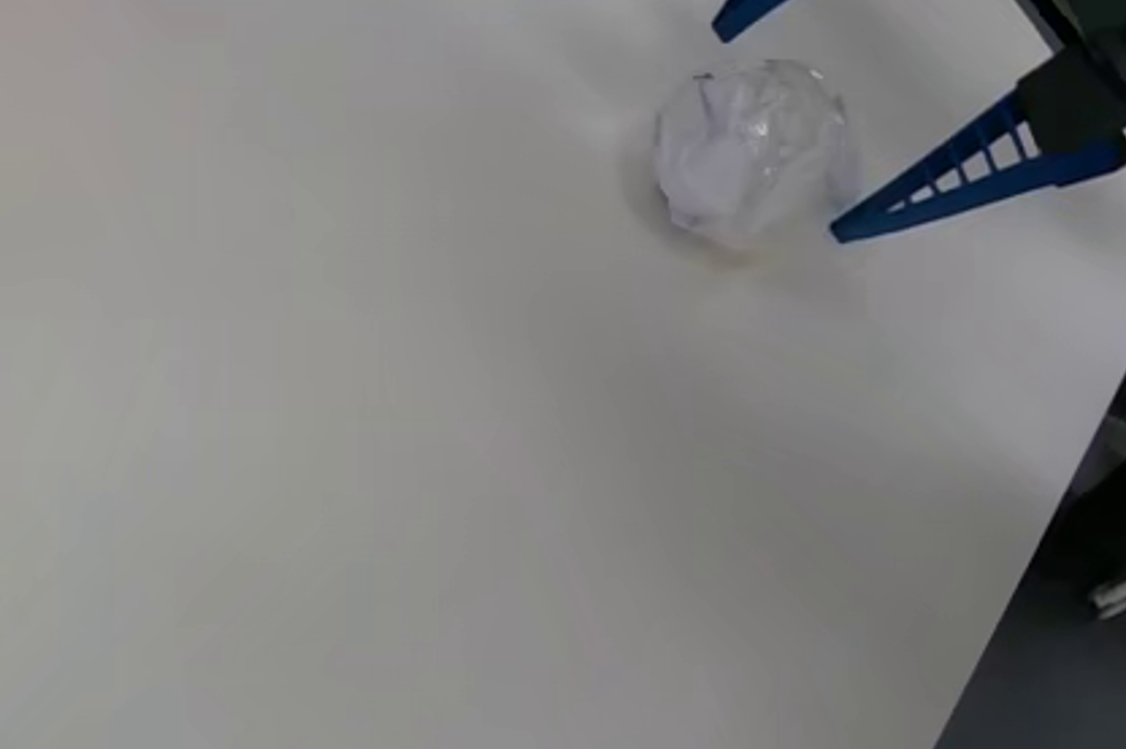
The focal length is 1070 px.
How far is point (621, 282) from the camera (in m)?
0.371
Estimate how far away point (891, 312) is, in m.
0.444
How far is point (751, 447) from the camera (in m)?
0.362
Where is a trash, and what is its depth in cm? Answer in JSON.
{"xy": [742, 147], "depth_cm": 37.8}
